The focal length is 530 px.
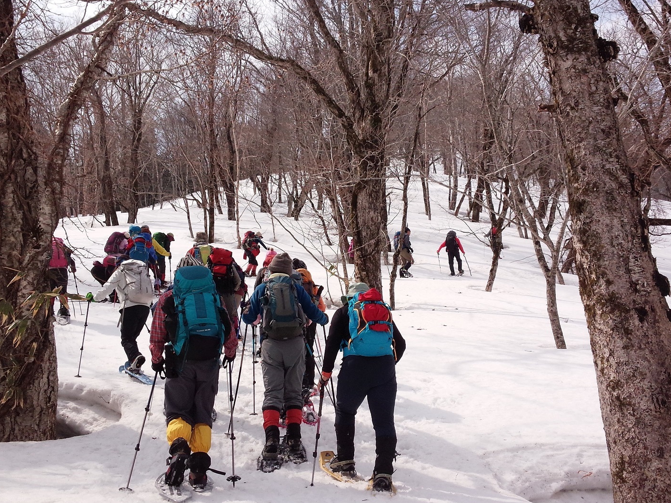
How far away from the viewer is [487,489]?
14.4ft

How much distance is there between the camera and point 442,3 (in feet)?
26.6

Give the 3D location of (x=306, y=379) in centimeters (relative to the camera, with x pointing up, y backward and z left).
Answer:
(-149, -605, 34)

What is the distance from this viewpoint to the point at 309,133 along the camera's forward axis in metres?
14.0

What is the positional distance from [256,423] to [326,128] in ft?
32.9

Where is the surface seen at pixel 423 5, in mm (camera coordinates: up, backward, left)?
(3754, -8176, -1339)

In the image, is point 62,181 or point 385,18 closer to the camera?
point 62,181

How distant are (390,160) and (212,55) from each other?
4.26 m

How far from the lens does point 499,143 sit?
337 inches

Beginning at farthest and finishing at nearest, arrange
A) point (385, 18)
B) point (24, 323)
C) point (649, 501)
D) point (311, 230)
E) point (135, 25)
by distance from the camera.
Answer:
point (311, 230) → point (385, 18) → point (135, 25) → point (24, 323) → point (649, 501)

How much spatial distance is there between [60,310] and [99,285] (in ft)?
14.1

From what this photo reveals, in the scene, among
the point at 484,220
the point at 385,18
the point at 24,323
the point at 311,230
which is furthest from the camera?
the point at 484,220

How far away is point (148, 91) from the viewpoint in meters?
24.3

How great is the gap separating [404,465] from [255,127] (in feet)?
78.6

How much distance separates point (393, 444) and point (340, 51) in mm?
5442

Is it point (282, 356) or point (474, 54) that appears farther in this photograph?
point (474, 54)

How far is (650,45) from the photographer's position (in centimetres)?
921

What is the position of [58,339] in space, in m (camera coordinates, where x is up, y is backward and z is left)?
(-1.46, -8.63, 4.61)

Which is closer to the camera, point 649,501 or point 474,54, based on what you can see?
point 649,501

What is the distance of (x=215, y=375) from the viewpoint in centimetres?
441

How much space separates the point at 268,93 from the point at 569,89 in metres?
15.0

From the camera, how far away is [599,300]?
395cm

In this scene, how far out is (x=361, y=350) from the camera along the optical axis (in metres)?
4.52
